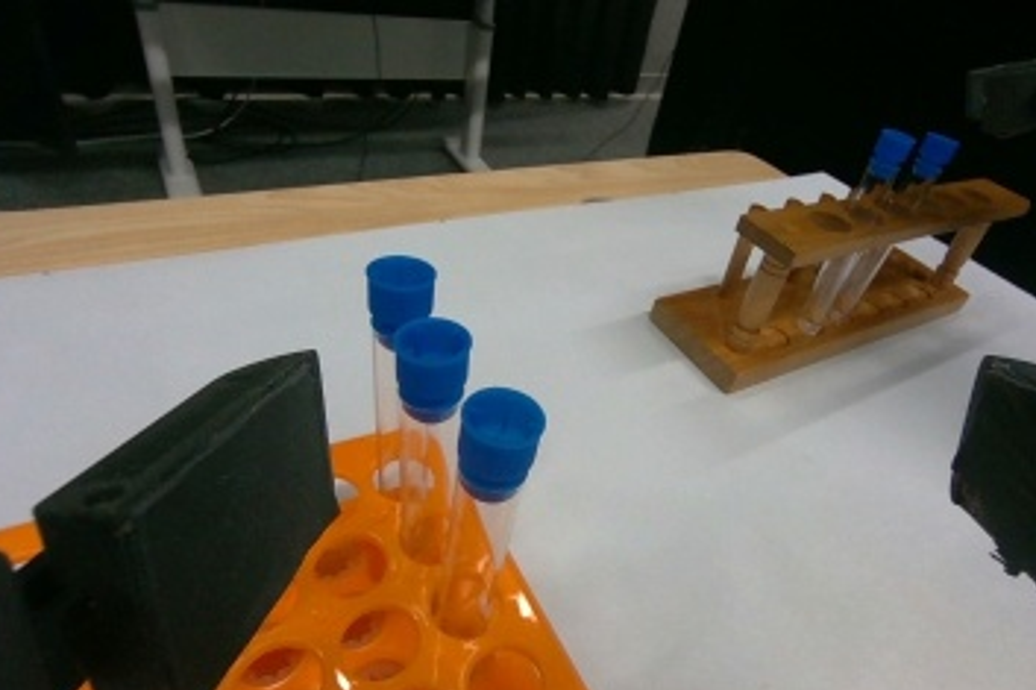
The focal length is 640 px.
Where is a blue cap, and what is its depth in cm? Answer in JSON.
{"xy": [500, 415], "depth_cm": 12.3}
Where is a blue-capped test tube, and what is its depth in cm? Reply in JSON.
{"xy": [893, 142], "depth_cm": 30.3}
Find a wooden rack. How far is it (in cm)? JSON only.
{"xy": [729, 321], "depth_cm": 35.3}
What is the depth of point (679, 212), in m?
0.483
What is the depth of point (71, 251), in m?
0.341
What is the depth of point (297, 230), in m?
0.400
